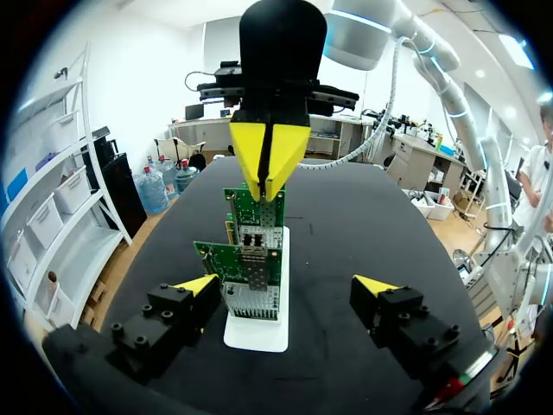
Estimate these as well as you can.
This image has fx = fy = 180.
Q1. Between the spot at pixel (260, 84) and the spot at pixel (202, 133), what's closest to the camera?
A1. the spot at pixel (260, 84)

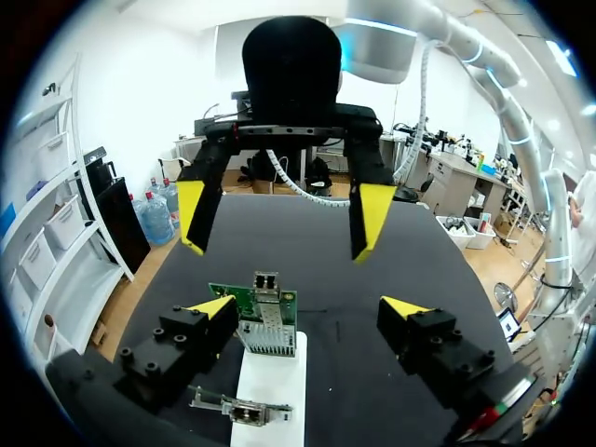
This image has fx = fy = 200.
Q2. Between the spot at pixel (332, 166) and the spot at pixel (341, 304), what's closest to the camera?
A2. the spot at pixel (341, 304)

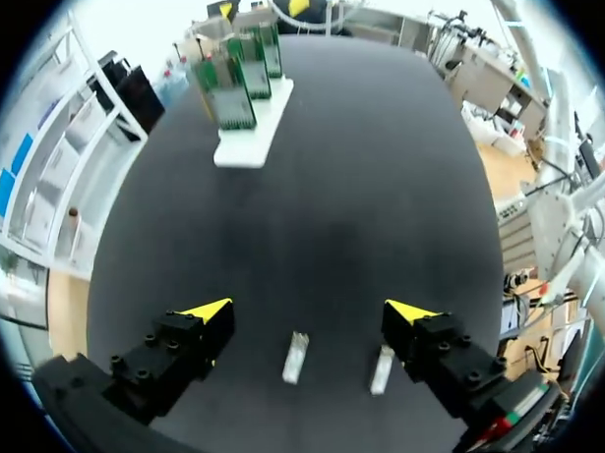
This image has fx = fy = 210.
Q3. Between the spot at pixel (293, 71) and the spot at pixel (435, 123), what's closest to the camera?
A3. the spot at pixel (435, 123)

